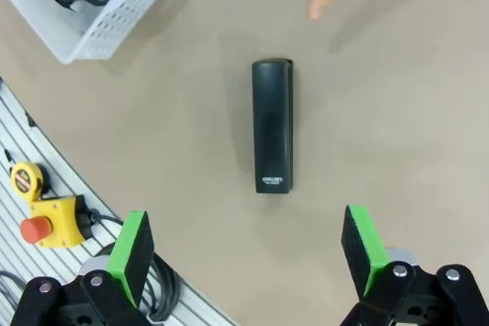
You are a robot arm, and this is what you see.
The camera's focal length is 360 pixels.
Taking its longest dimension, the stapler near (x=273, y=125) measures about 11cm.
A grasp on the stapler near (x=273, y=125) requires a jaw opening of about 3cm.
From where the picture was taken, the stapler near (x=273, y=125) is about 29cm away.
